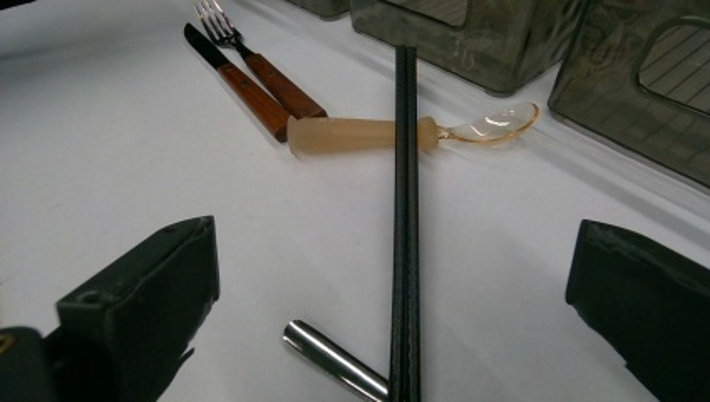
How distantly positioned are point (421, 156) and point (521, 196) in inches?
2.08

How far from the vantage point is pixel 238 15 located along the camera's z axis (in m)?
0.337

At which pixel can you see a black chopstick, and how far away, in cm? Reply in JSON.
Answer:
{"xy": [406, 218], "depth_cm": 15.6}

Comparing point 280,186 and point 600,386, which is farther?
point 280,186

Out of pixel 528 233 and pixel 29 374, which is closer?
pixel 29 374

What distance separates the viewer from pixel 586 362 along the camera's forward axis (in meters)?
0.120

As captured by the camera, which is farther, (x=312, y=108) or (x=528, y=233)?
(x=312, y=108)

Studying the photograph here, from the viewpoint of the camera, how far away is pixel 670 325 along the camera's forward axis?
6.2 centimetres

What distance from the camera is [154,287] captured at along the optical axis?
63 mm

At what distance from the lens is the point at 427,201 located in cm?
17.1

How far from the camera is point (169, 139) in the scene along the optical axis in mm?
223

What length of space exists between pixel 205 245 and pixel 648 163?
0.648 feet

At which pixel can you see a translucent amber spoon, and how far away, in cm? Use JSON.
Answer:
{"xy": [372, 136], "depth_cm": 19.1}

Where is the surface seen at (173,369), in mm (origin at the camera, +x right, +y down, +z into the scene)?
(-34, 32, 69)

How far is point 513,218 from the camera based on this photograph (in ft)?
0.526

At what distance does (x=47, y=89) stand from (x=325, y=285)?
291mm

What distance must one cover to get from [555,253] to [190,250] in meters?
0.137

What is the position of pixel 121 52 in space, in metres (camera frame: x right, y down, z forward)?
(-0.201, -0.129, 0.312)

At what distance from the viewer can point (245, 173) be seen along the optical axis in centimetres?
19.6
